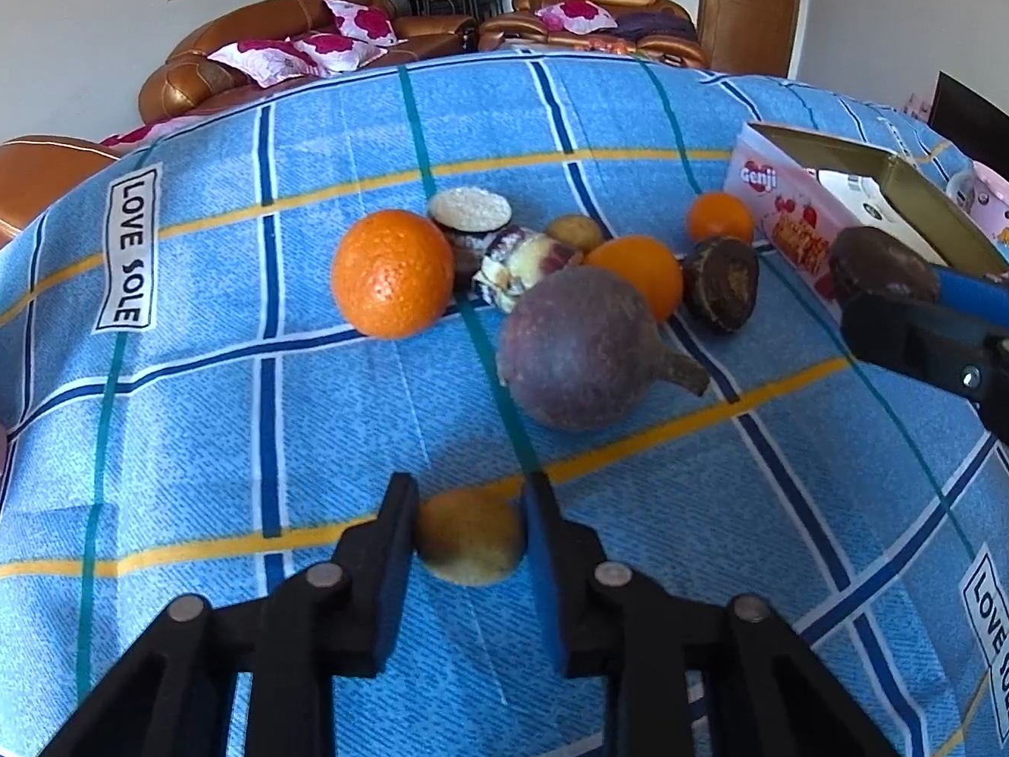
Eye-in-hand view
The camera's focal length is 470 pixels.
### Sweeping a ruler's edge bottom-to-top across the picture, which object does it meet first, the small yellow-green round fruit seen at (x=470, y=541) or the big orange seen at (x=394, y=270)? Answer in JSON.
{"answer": "the small yellow-green round fruit"}

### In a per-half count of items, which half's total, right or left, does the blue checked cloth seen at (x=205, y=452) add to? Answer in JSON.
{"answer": "left"}

